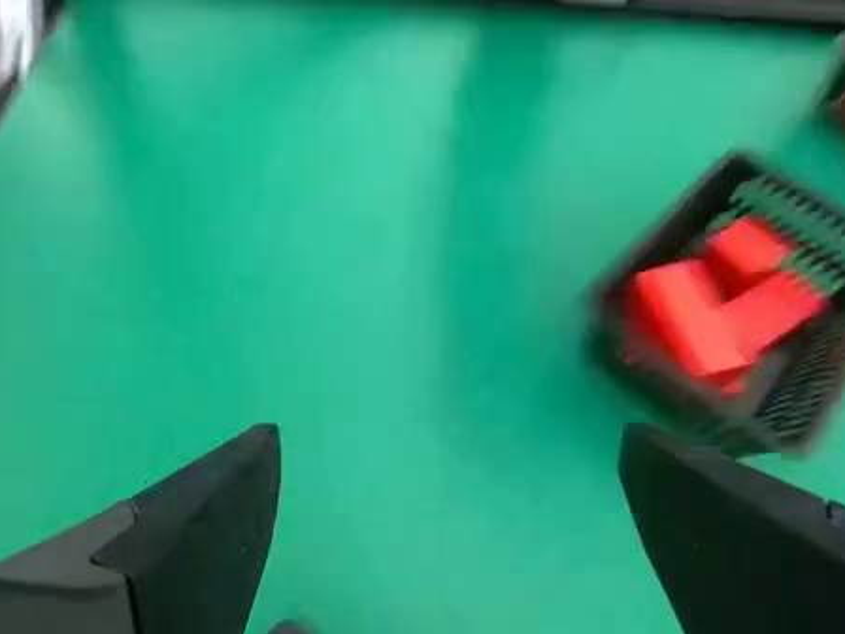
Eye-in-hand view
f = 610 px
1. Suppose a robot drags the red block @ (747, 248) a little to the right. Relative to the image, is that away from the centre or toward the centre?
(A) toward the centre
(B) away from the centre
(B) away from the centre
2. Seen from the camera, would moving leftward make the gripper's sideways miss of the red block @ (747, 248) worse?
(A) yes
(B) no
(A) yes
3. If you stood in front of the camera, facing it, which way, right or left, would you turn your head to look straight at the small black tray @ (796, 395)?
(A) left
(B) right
(A) left
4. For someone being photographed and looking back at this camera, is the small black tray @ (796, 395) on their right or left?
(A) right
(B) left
(B) left
